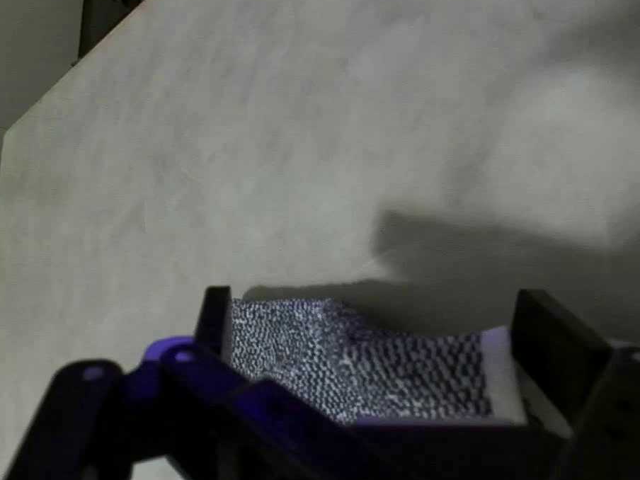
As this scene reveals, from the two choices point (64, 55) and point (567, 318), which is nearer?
point (567, 318)

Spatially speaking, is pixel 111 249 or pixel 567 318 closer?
pixel 567 318

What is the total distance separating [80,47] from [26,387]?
2774 mm

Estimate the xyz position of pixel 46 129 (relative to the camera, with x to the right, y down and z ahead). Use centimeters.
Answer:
(-35.2, -14.2, 64.5)

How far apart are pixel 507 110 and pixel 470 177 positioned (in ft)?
0.099

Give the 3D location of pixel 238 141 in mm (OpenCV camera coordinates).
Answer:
(-55, -66, 345)

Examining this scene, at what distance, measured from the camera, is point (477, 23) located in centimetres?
23.6

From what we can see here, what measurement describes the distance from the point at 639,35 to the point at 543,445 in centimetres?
16.3

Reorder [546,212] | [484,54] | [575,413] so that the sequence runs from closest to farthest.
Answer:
1. [575,413]
2. [546,212]
3. [484,54]

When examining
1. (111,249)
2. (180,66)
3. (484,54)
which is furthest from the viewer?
(111,249)

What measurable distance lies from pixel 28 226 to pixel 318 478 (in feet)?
2.247

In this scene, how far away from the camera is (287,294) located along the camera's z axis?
29.2cm

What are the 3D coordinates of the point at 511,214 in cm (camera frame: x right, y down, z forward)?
(7.5, -1.0, 21.3)

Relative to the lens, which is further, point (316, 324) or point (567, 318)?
point (316, 324)

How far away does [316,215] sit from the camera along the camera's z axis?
0.936ft

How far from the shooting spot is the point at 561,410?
5.52 inches

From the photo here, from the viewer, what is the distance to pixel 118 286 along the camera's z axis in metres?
0.441

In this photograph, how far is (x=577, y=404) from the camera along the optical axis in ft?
0.443

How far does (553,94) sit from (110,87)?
1.425 feet

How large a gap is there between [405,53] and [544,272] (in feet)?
0.415

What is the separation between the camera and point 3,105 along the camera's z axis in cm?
252.8

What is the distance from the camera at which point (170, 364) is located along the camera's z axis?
10.9 centimetres

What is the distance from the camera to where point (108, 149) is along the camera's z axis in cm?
49.4
